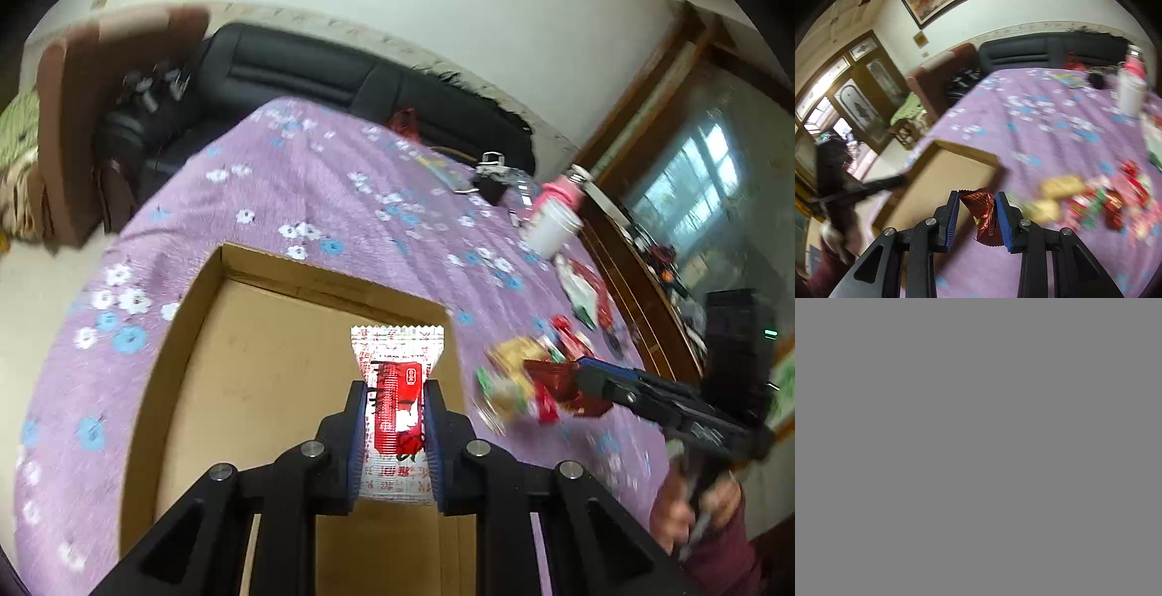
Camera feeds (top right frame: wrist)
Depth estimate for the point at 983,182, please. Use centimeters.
26.3cm.
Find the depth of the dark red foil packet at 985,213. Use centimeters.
11.2cm.
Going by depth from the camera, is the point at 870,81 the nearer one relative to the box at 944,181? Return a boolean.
False
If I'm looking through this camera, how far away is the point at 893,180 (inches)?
7.0in.
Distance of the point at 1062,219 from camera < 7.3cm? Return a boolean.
False
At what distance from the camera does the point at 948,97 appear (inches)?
52.5in.
